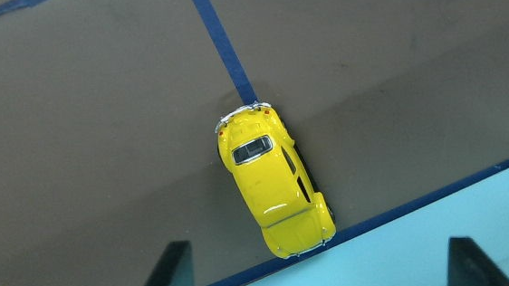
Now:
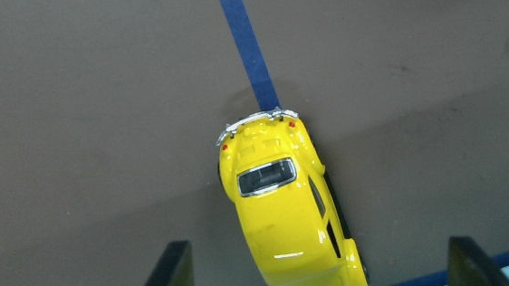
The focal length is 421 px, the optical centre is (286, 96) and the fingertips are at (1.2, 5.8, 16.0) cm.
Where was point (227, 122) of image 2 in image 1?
[221, 115]
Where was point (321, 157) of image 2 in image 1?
[290, 134]
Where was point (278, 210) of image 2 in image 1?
[262, 171]
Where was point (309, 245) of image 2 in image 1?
[286, 194]
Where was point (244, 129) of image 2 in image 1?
[234, 119]
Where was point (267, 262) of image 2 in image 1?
[258, 209]
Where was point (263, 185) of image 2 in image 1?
[250, 156]
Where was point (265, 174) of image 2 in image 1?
[251, 148]
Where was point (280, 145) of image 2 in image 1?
[260, 127]
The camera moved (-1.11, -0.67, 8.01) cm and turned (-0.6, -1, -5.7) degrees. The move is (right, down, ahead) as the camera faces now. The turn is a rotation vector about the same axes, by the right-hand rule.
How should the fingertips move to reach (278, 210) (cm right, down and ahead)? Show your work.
In image 1: (262, 171)
Lens distortion: small
Without the rotation = (262, 171) rotated by (0.6, 1, 5.7) degrees = (262, 164)
Parallax in y = 164 - 210 = -46 px
Pixels from centre = 164 - 96 = 68 px
Depth = (focal length * move down - pixels from centre * move ahead) / parallax = (421 * (-0.67) - 68 * 8.01) / (-46) = (-282.07 - 544.68) / (-46) = -826.75 / (-46) = 18.0 cm
Right of the camera = (x - centre x) * depth / focal length = (278 - 286) * 18.0 / 421 = -0.3 cm
Down from the camera = (y - centre y) * depth / focal length = (210 - 96) * 18.0 / 421 = 4.9 cm
Offset = (right, down, depth) - fingertips = (-0.3, 4.9, 18.0) - (1.2, 5.8, 16.0) = (-1.5, -0.9, 2.0) cm
Between the fingers? no
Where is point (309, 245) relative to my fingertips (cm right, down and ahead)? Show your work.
In image 1: (286, 194)
Lens distortion: small
Without the rotation = (286, 194) rotated by (0.6, 1, 5.7) degrees = (284, 189)
Parallax in y = 189 - 245 = -56 px
Pixels from centre = 189 - 96 = 93 px
Depth = (focal length * move down - pixels from centre * move ahead) / parallax = (421 * (-0.67) - 93 * 8.01) / (-56) = (-282.07 - 744.93) / (-56) = -1027 / (-56) = 18.3 cm
Right of the camera = (x - centre x) * depth / focal length = (309 - 286) * 18.3 / 421 = 1.0 cm
Down from the camera = (y - centre y) * depth / focal length = (245 - 96) * 18.3 / 421 = 6.5 cm
Offset = (right, down, depth) - fingertips = (1.0, 6.5, 18.3) - (1.2, 5.8, 16.0) = (-0.2, 0.7, 2.3) cm
Between the fingers? no
